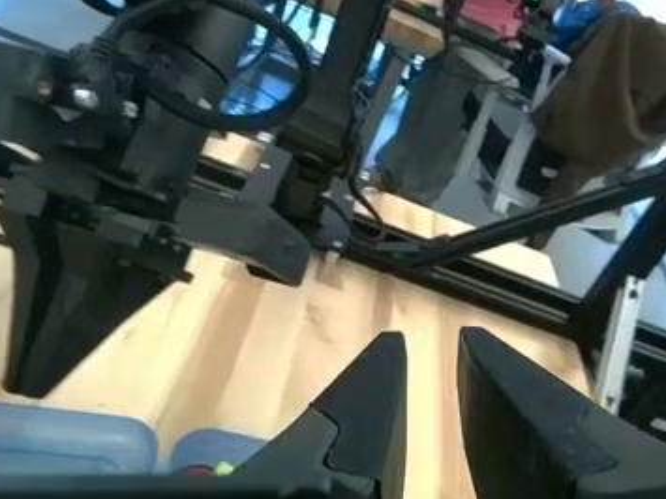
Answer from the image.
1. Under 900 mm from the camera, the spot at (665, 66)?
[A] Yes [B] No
B
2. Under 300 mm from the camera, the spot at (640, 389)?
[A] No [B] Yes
A
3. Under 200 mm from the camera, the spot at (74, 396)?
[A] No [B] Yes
A
